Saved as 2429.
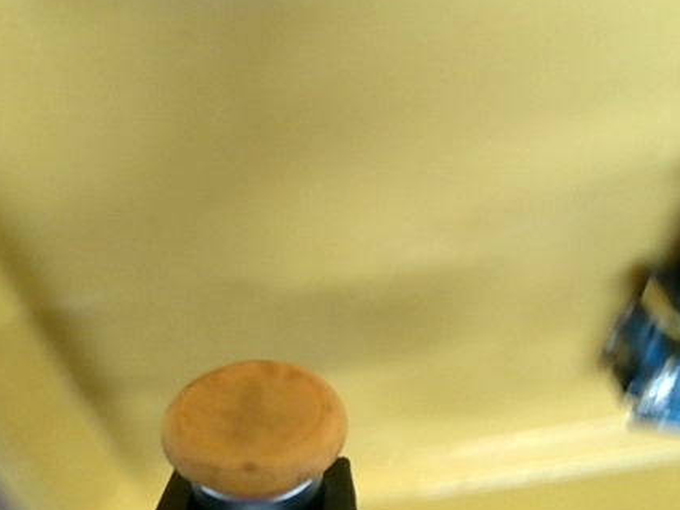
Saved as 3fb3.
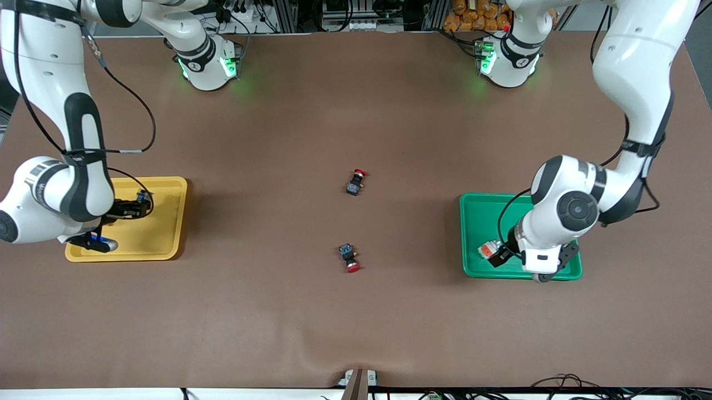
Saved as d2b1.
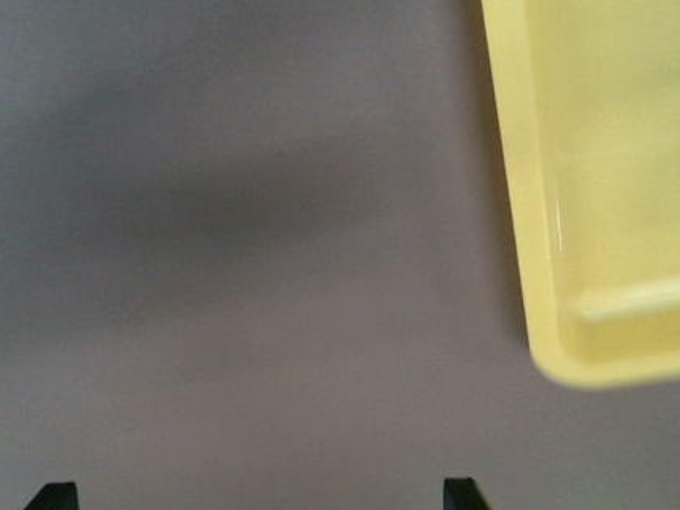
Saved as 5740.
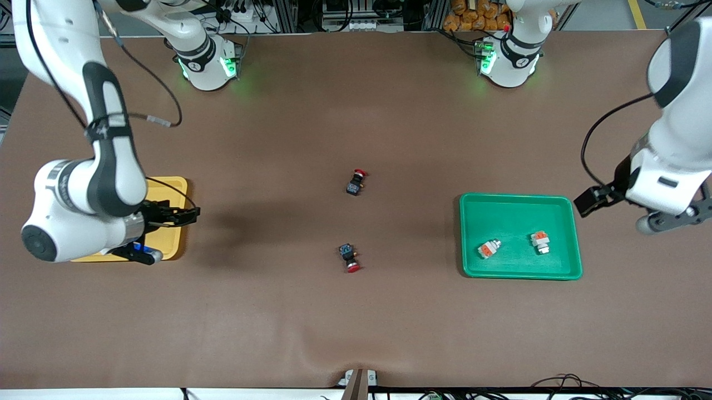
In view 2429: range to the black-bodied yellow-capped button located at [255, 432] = 4.9 inches
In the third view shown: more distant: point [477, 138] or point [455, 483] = Point [477, 138]
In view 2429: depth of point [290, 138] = 6.6 inches
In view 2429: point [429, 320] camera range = 7.9 inches
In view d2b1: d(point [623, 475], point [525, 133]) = 11.3 inches
